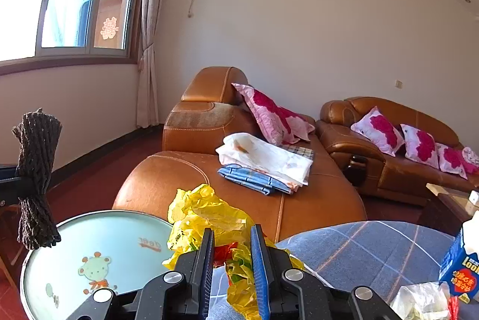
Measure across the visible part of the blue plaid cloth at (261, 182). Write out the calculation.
True size ≈ 27.6 cm
Opposite edges: (221, 167), (288, 193)
Size in pixels = √((288 - 221)² + (193 - 167)²) = 72 px
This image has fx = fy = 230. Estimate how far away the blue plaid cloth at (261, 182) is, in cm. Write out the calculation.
Distance = focal length × true size / size in pixels = 230 × 27.6 / 72 = 88.2 cm
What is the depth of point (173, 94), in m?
2.543
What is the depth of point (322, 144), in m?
1.726
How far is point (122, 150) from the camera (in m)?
2.144
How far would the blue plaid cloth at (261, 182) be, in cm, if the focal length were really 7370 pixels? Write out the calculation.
Distance = focal length × true size / size in pixels = 7370 × 27.6 / 72 = 2825.2 cm
